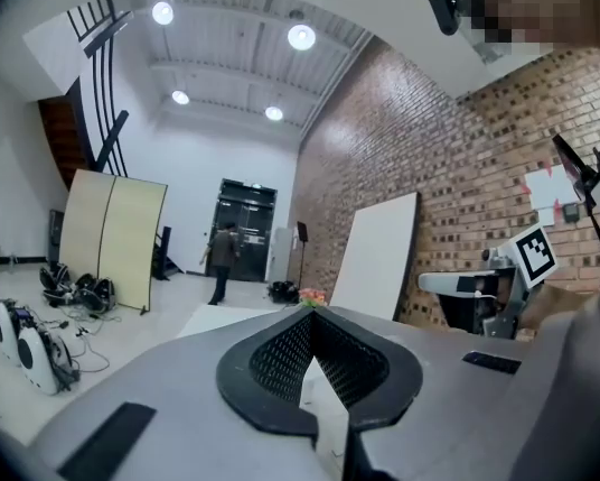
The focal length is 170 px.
Quick one: depth of the point at 394,185, in meters?
Answer:
around 1.54 m
At what distance from the camera does the point at 243,305 appear, in meters?
Answer:
around 3.31 m
Which of these two is further from the camera: the point at 448,191, the point at 376,98?
Answer:
the point at 376,98
Guess how far the point at 315,195 is from the lens. Use meters.
Answer:
around 3.74 m
Checking: how far is the point at 266,105 from my camera right now, in meters?
Answer:
around 4.97 m
Need depth of the point at 453,158 from the camera. Use meters.
Answer:
around 0.92 m
What's the length of the vector from the point at 448,191 to the point at 315,195, in meters?
Answer:
around 2.94 m
